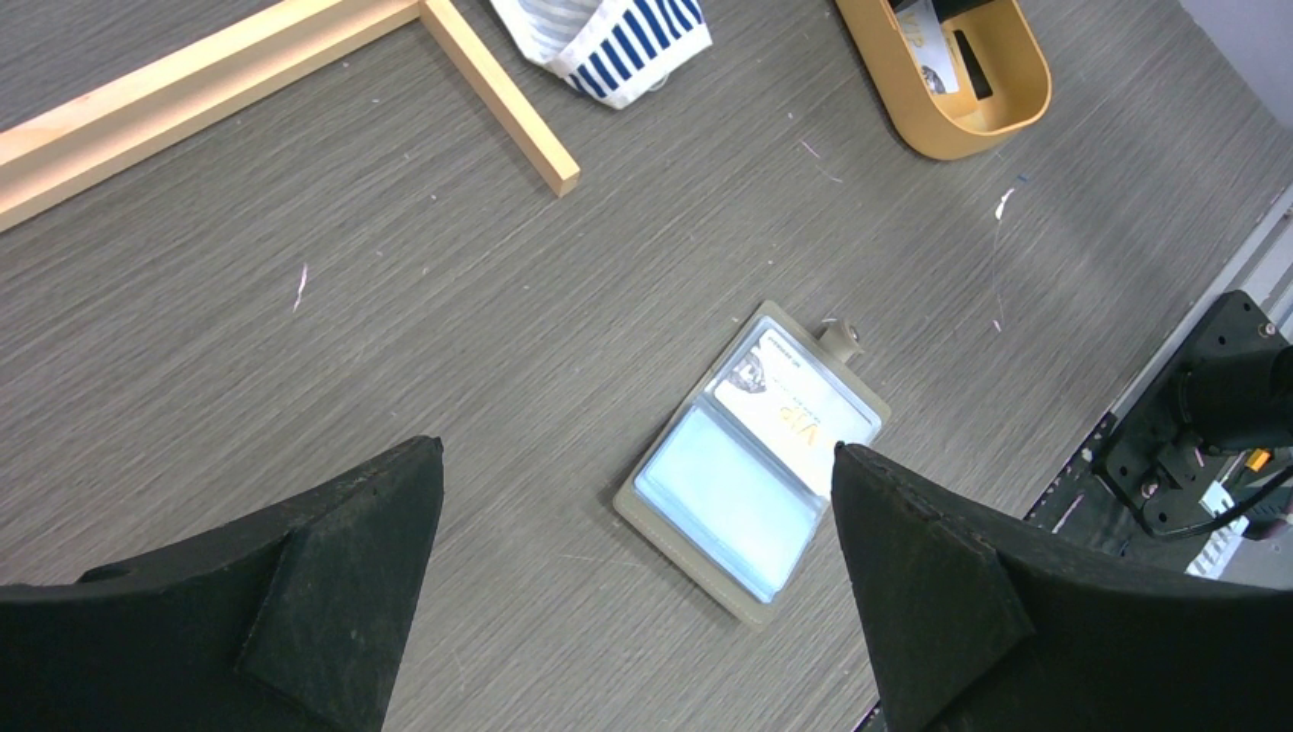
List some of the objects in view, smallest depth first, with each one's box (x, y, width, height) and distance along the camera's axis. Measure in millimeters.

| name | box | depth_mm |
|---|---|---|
| wooden frame | [0, 0, 579, 232] | 294 |
| blue striped cloth | [492, 0, 220, 108] | 363 |
| orange container | [836, 0, 216, 160] | 411 |

